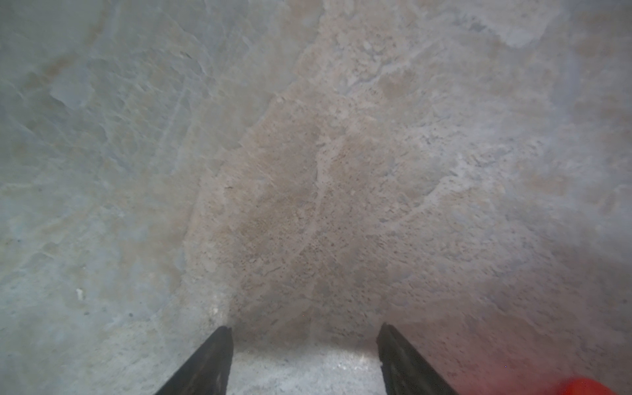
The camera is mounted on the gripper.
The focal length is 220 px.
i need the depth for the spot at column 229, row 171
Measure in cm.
8.7 cm
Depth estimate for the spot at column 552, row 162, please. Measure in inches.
3.6 in
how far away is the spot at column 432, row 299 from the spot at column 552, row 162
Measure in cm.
7.2 cm
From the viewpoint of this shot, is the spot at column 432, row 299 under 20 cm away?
yes
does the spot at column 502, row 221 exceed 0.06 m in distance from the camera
yes
